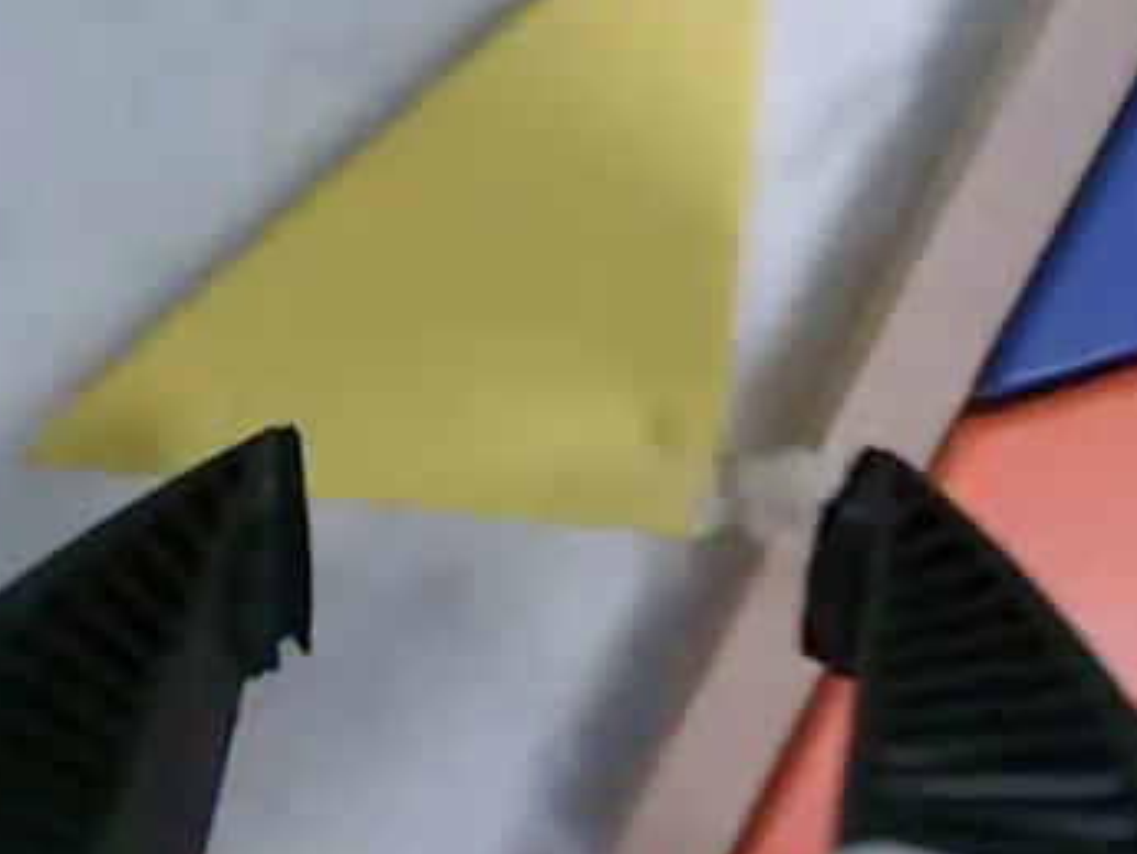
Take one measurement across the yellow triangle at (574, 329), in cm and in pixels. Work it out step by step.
True span ≈ 4.7 cm
Endpoints: (397, 123), (708, 486)
Span in the image = √((708 − 397)² + (486 − 123)²) = 478 px
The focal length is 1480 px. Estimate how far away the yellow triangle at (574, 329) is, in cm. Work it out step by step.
Distance = focal length × true span / span in the image = 1480 × 4.7 / 478 = 14.6 cm
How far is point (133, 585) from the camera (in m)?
0.104
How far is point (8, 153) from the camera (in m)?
0.150
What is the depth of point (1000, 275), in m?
0.136
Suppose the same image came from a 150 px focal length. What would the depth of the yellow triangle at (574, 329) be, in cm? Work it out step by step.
Distance = focal length × true span / span in the image = 150 × 4.7 / 478 = 1.5 cm
